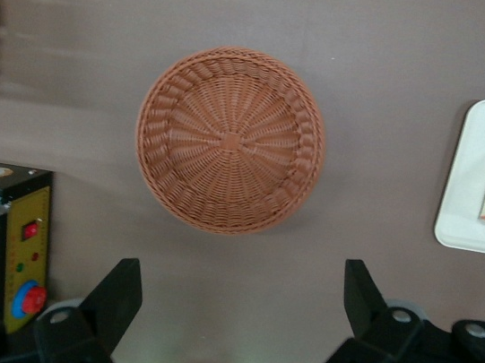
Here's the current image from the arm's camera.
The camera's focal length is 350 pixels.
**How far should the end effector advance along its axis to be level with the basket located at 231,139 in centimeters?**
42.2

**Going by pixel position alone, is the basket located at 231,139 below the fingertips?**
no

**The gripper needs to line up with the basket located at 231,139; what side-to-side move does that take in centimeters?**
5.1 to the left

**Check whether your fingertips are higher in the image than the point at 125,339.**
yes

